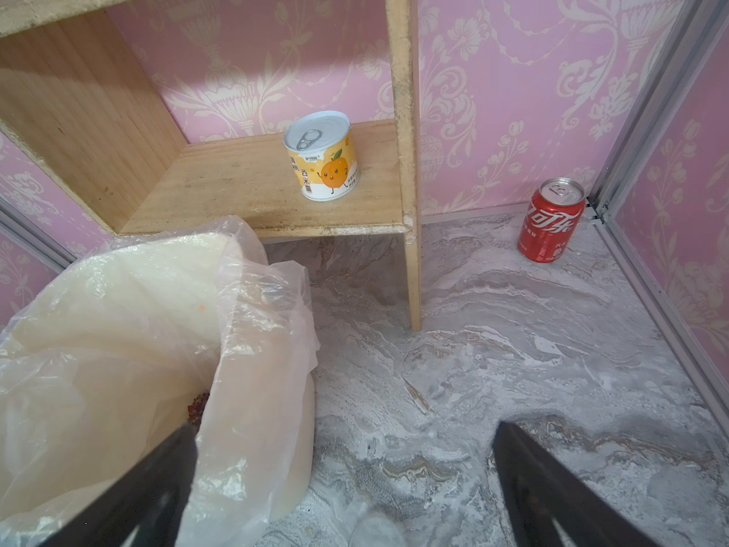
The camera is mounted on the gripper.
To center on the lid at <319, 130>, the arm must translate left.
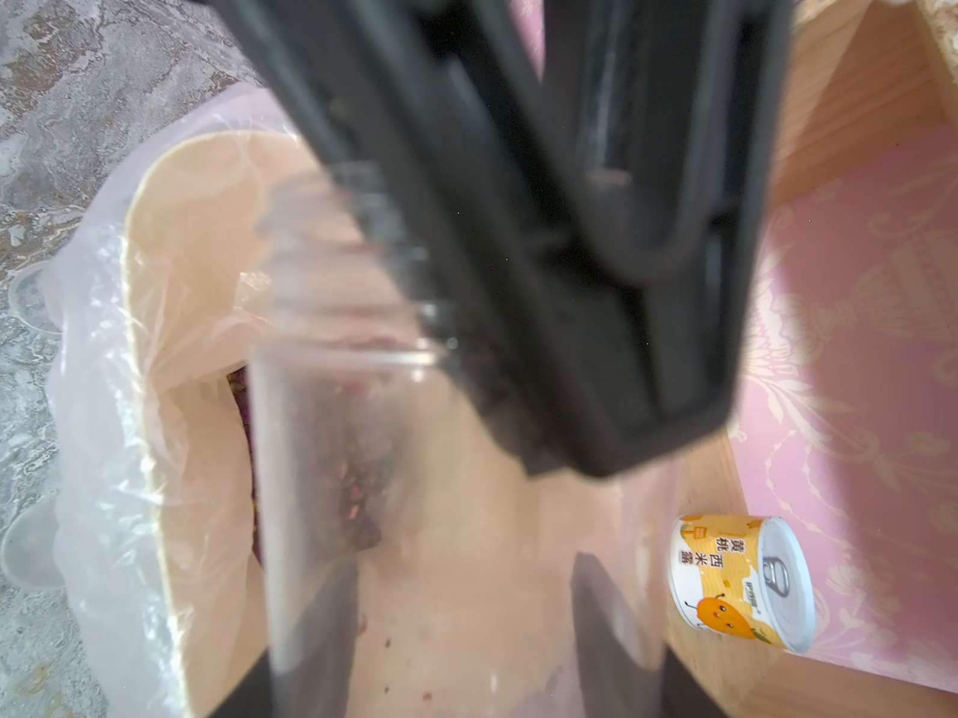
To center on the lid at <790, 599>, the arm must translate right.
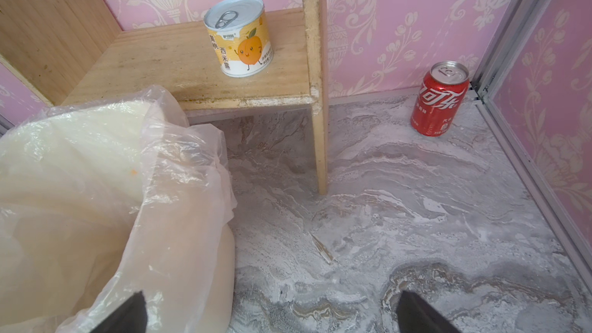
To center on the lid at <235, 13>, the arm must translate left.
